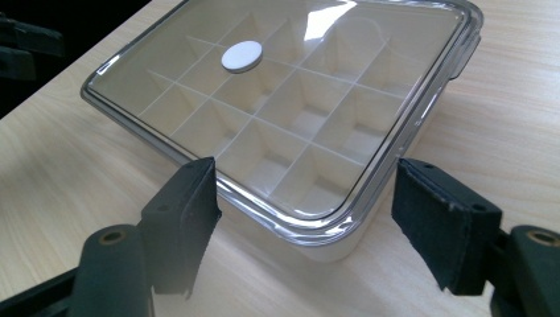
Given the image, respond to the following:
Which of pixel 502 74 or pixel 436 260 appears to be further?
pixel 502 74

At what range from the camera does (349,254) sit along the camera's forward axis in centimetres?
20.3

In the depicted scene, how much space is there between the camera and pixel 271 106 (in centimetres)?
24.6

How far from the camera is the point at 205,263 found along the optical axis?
228mm

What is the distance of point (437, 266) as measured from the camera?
0.078 m

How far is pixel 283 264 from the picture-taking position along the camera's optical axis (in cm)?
21.1

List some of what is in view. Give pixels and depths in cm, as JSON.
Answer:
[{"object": "white disc", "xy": [241, 56], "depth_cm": 23.1}]

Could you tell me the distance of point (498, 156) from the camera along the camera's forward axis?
0.213m

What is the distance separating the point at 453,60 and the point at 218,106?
0.185 metres

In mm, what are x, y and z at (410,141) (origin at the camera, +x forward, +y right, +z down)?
(150, 69, -9)

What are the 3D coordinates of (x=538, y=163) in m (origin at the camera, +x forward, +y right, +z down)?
(0.203, 0.184, 0.004)

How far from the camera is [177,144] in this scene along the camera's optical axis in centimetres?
18.8

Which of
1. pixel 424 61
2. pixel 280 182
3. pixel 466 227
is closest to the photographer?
pixel 466 227

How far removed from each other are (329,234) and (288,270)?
0.291 feet

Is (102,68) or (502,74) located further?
(102,68)

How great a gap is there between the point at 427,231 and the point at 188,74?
28.3 cm

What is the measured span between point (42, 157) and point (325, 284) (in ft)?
1.304

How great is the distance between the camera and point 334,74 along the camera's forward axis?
29.9 centimetres
